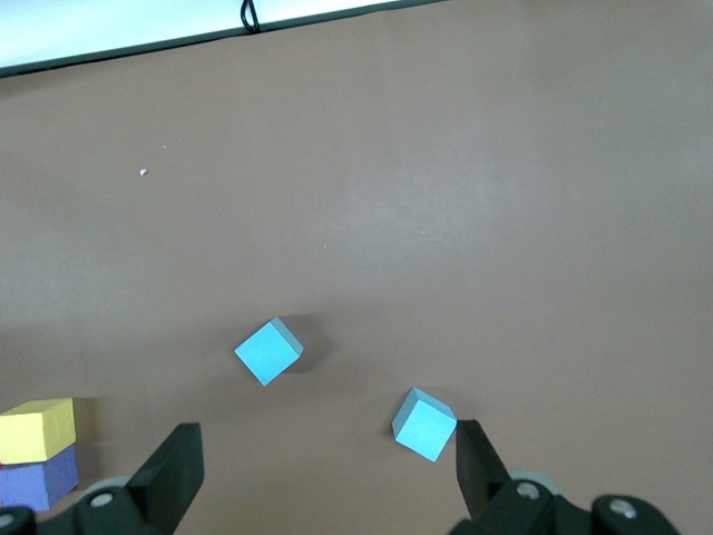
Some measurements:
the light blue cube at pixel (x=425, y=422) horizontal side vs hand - Right.
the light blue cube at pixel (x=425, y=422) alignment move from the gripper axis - Right by 98 mm / down by 180 mm.
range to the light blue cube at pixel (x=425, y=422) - 548 mm.
